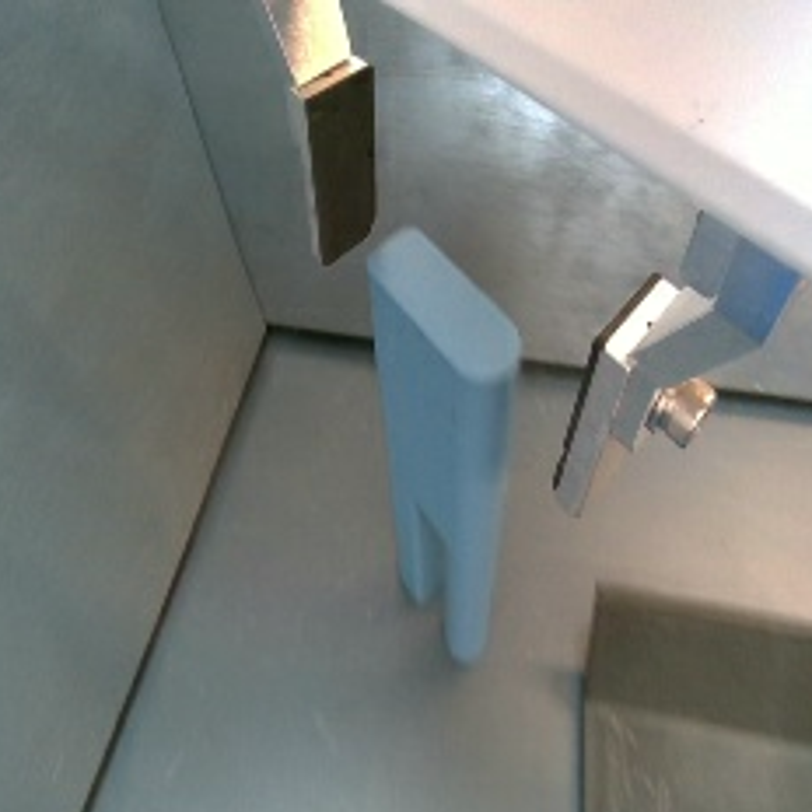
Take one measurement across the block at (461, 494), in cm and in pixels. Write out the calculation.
Physical span ≈ 14.7 cm
Opposite edges: (439, 253), (476, 654)
Span in pixels = √((476 − 439)² + (654 − 253)²) = 403 px
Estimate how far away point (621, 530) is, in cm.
28.6
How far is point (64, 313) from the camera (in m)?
0.27
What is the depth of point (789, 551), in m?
0.28
